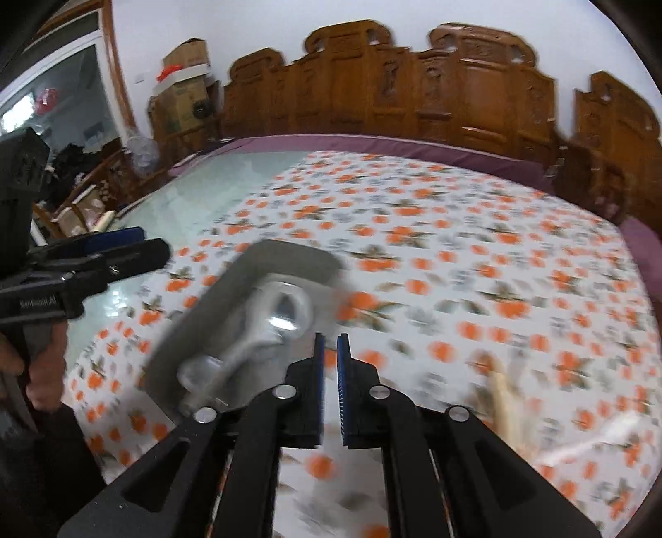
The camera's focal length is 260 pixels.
what is distance of the spot at pixel (154, 171) to the camera
I need it in m. Leave out the unit. -> 1.408
Need to know the nearer one: the spot at pixel (331, 66) or the spot at pixel (299, 235). -> spot at pixel (299, 235)
How much more distant than the spot at pixel (302, 465) is the spot at pixel (538, 343)? I need it in m. Leave out the unit. -> 0.033
For this image, is the spot at pixel (280, 89) less than 2 m away from the camera? Return a boolean. -> True
The spot at pixel (179, 197) — depth? I need it in m. Leave out the unit. -> 0.624
Give an estimate of the distance between the spot at pixel (302, 465) and the spot at pixel (179, 197). I need it in m. Leave out the unit. -> 0.732
Tell me the distance between the spot at pixel (299, 235) and the spot at pixel (280, 89). I need it in m. Leave out the unit. -> 1.433
